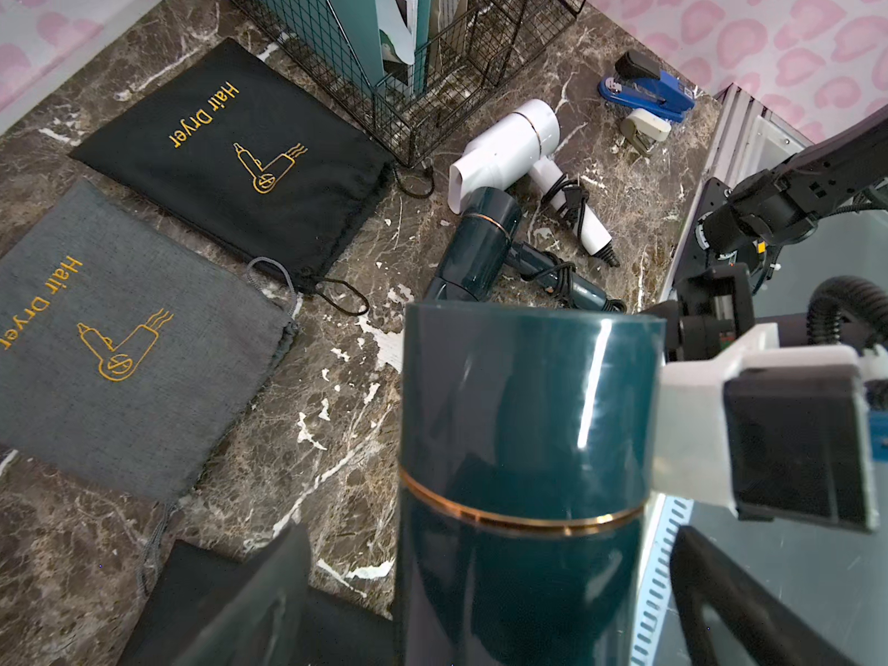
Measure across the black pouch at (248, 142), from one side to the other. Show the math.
Physical size ≈ 19.4 cm
Opposite edges: (192, 226), (290, 81)
Size in the image = √((290 − 192)² + (226 − 81)²) = 175 px
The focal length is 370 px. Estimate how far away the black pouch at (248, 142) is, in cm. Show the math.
Depth = focal length × physical size / size in the image = 370 × 19.4 / 175 = 41.0 cm
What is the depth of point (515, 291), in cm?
46.6
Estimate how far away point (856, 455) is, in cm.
7.4
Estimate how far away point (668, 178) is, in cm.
57.6
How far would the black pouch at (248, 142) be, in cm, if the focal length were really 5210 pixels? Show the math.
Depth = focal length × physical size / size in the image = 5210 × 19.4 / 175 = 577.6 cm
